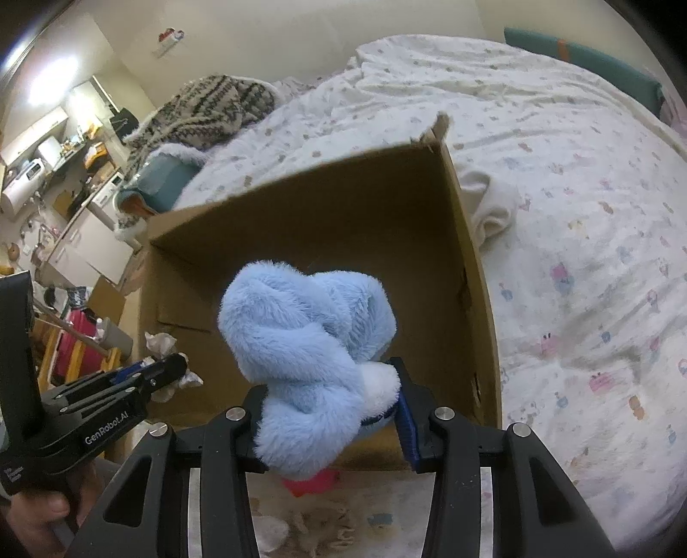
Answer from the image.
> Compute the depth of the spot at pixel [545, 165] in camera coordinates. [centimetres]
~26.1 centimetres.
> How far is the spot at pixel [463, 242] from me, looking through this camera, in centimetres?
~13.7 centimetres.
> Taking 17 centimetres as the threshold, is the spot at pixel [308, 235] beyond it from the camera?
Yes.
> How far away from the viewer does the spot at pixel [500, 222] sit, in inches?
~8.4 inches.
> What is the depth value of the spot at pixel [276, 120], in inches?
~27.3 inches.
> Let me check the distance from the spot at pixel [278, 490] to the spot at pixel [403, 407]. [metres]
~0.194 metres.
